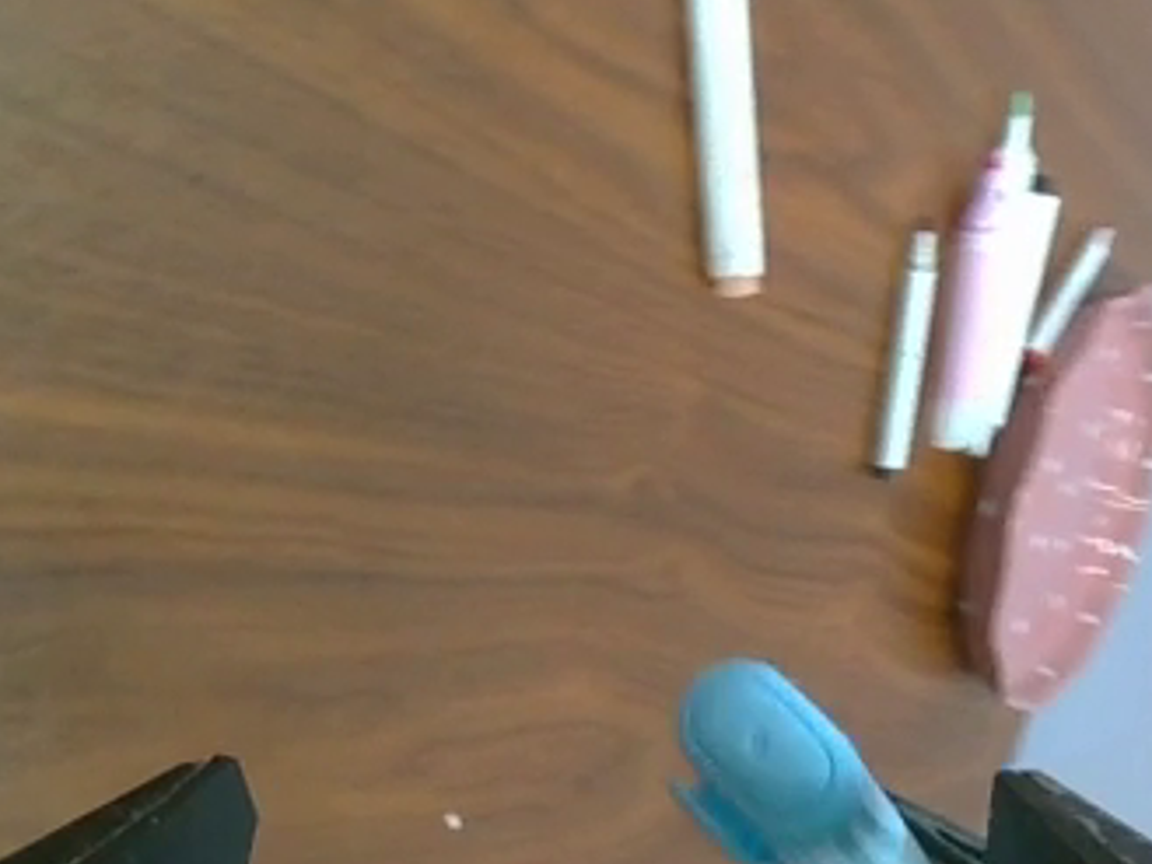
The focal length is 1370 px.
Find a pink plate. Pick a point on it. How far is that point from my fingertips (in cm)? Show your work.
Where the fingertips would meet: pixel (612, 803), depth ≈ 14.8 cm
Pink plate: pixel (1073, 463), depth ≈ 62.1 cm
Ahead = object depth − fingertip depth = 62.1 − 14.8 = 47.3 cm
Right of the fingertips ≈ 18.3 cm
Down from the fingertips ≈ -7.6 cm
Total distance = √(ahead² + right² + down²) = √(47.3² + 18.3² + (-7.6)²) = 51.3 cm
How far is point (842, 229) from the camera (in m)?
0.41
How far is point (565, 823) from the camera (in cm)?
37.7
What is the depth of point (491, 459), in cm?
30.8
